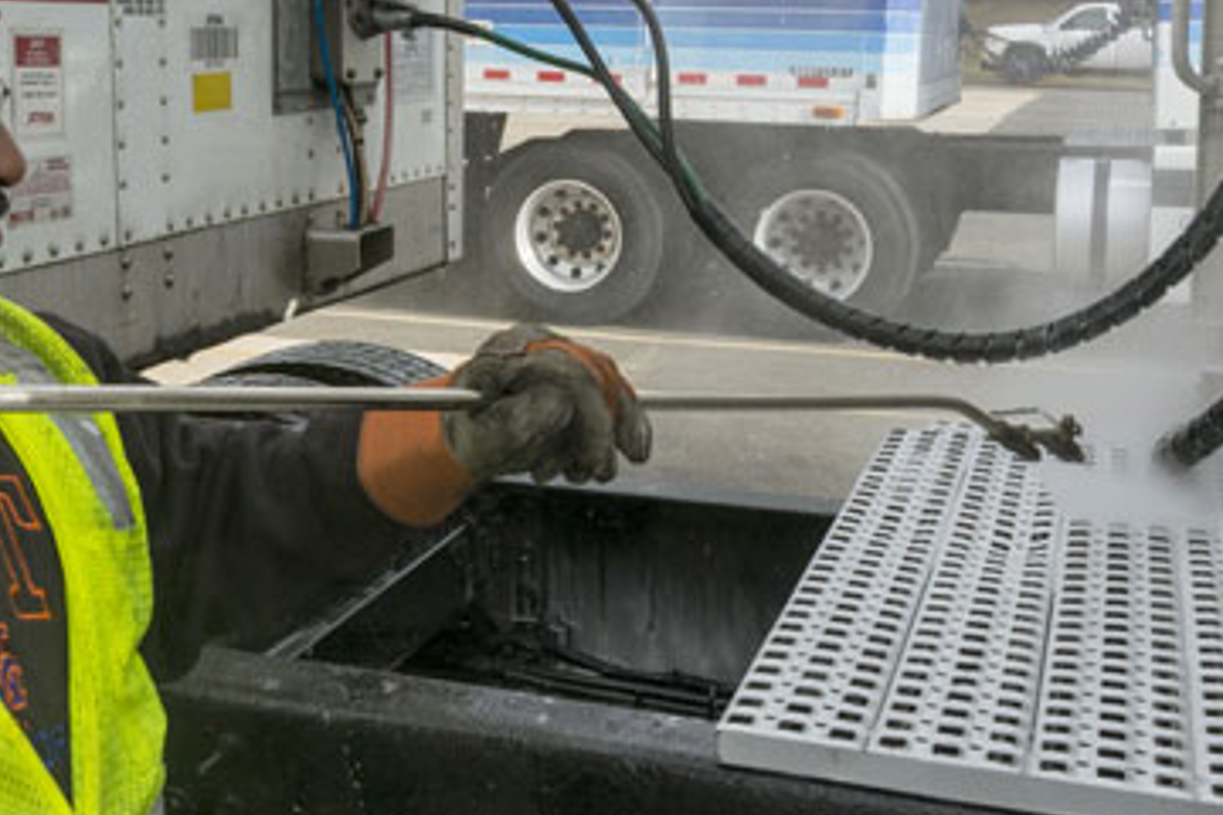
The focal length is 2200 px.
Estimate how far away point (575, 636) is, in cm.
230.3
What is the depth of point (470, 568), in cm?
230.3
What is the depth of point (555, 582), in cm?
230.3
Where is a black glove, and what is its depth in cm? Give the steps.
Position in the image: (545, 409)
Endpoints: (443, 415), (653, 426)
Apparent size = √((653 − 443)² + (426 − 415)²) = 210 px
Real size ≈ 15.1 cm
Distance from the camera = focal length × real size ÷ apparent size = 2200 × 15.1 ÷ 210 = 158.2 cm
